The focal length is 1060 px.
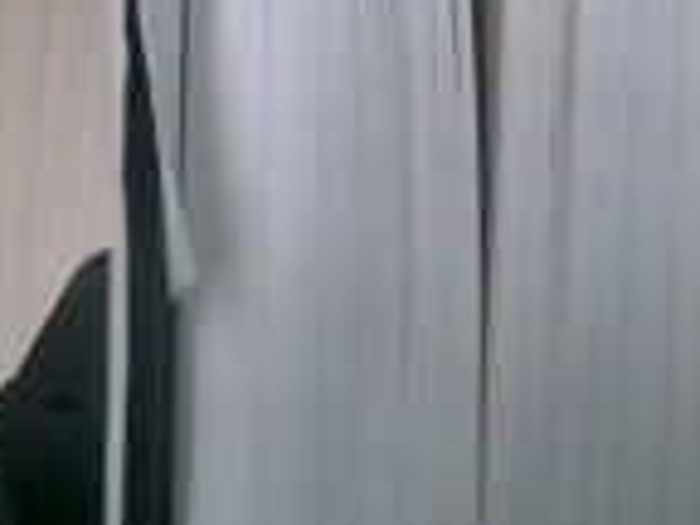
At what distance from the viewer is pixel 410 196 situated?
66 mm

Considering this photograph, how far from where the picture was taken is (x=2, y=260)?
276mm

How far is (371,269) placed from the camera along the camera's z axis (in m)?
0.065

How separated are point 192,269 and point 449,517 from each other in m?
0.022

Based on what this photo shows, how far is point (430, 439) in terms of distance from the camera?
6.5cm

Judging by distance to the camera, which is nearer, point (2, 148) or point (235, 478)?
point (235, 478)

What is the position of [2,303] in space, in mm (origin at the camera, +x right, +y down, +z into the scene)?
(-92, 11, 274)

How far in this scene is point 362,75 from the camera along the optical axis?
2.61 inches

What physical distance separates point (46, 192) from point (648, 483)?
9.37 inches

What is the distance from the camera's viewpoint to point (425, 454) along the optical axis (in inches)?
2.58

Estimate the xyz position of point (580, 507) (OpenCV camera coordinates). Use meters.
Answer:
(0.014, 0.015, 0.065)

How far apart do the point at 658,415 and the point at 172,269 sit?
0.031 m

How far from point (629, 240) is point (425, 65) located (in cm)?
1.7

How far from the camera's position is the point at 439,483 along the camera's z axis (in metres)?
0.065

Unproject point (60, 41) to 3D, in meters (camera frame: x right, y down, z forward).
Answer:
(-0.080, -0.061, 0.286)

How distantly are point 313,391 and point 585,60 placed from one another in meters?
0.027

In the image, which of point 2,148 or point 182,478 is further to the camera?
point 2,148

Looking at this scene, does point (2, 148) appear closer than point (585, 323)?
No

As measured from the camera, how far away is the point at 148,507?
6.8cm

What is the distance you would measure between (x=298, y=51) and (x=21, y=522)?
38 millimetres

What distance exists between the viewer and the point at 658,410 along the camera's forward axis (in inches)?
2.57
